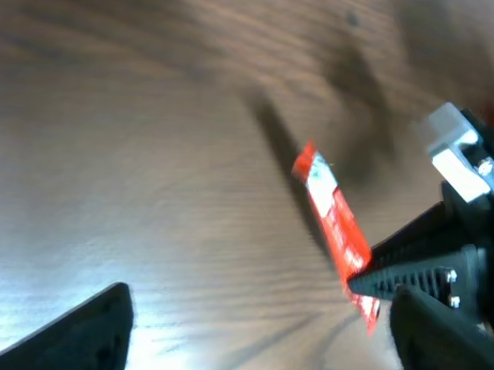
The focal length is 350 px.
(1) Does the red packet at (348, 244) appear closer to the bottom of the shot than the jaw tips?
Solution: no
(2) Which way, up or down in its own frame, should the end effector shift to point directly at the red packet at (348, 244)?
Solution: down
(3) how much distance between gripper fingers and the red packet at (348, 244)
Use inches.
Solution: 5.4 inches
